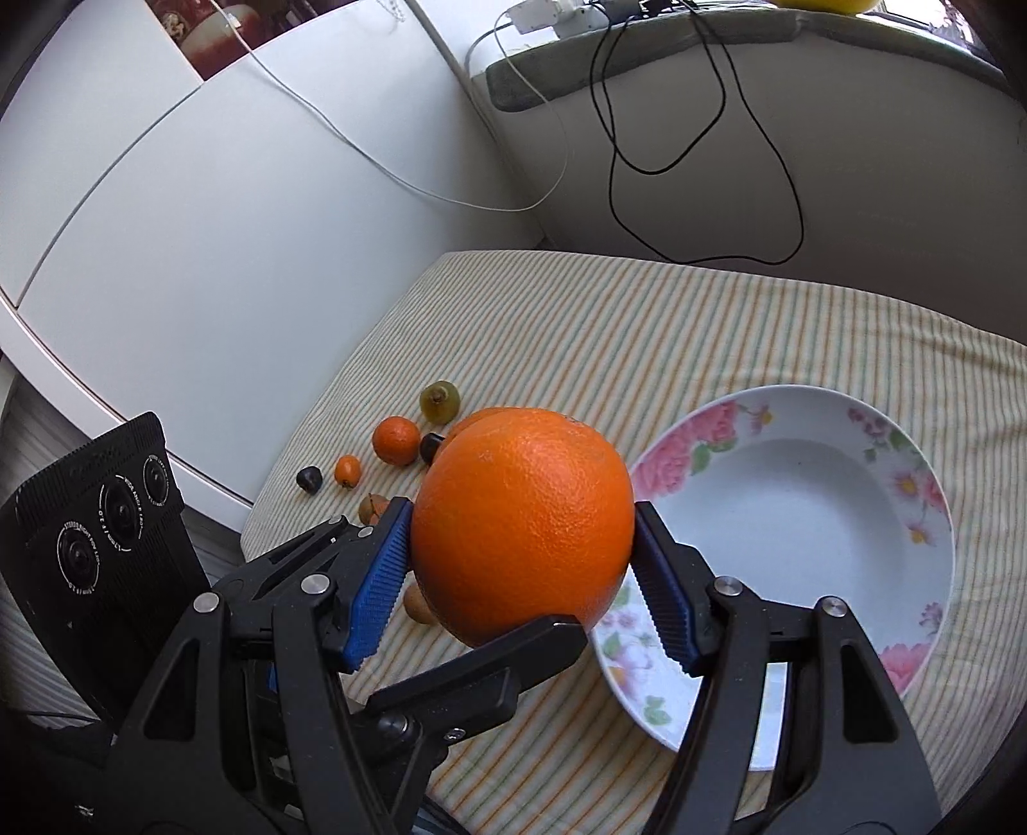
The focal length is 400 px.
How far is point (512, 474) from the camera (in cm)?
9.1
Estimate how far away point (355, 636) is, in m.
0.065
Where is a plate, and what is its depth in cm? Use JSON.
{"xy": [800, 494], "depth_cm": 15.7}
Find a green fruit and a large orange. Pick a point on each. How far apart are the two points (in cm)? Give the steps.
Green fruit: at (440, 401), depth ~ 29.6 cm
Large orange: at (522, 528), depth ~ 8.7 cm
Gap in the image plane ~ 6.6 cm
Depth gap = 29.6 - 8.7 = 20.9 cm
Distance = sqrt(gap in the image plane**2 + depth gap**2) = sqrt(6.6**2 + 20.9**2) = 21.9 cm
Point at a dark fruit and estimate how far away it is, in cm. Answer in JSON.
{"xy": [308, 476], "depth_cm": 32.8}
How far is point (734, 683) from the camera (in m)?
0.045
